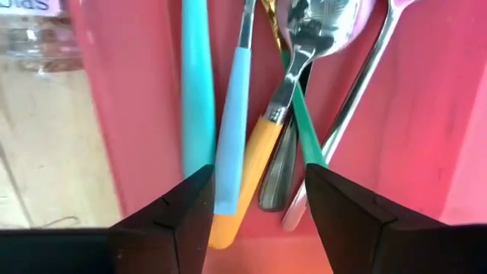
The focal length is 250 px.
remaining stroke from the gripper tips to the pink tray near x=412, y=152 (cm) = 4.3
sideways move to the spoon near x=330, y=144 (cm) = 4.0 to the right
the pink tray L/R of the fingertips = right
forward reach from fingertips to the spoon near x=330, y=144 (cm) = 3.5
